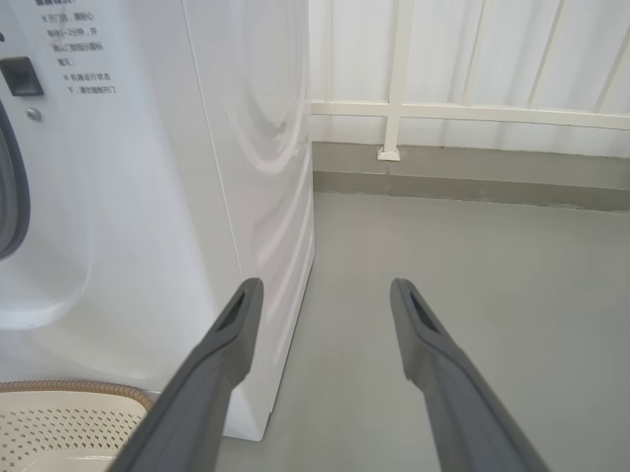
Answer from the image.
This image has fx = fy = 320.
pixel x=618, y=220 to the white railing @ x=487, y=114 dist (cm)	51.8
closer to viewer pixel x=517, y=211 vs pixel x=77, y=78	pixel x=77, y=78
closer one (the white railing @ x=487, y=114, pixel x=156, y=217)	pixel x=156, y=217
pixel x=207, y=88 vs pixel x=618, y=220 nearer camera	pixel x=207, y=88
pixel x=156, y=217–pixel x=207, y=88 distance (cm)	9.3
